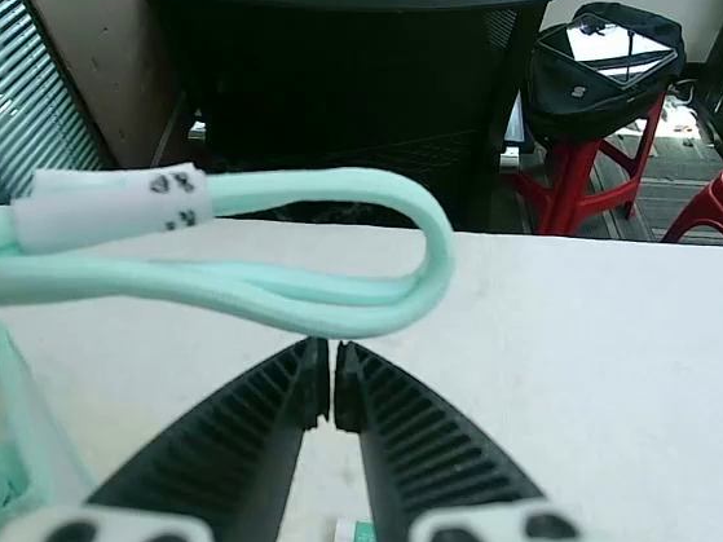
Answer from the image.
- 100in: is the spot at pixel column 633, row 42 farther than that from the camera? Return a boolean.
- false
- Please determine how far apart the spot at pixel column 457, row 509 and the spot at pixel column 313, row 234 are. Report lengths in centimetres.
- It comes to 51.6cm.
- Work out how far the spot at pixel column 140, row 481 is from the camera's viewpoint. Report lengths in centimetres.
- 8.5cm or so.
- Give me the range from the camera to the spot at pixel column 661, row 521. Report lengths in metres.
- The camera is 0.394m from the spot at pixel column 661, row 521.
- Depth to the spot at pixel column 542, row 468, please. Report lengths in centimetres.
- About 42.0cm from the camera.
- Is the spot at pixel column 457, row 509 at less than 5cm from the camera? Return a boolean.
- false
